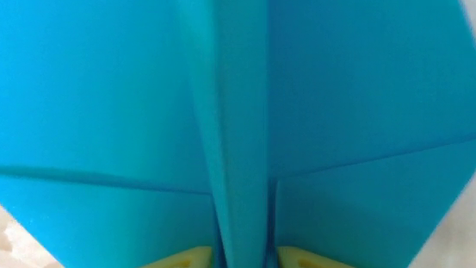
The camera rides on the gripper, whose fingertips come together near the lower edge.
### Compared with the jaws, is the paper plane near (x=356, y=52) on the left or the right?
Right.

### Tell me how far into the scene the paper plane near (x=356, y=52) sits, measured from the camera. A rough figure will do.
About 3 inches.

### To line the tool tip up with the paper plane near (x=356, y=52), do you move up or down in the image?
Up.

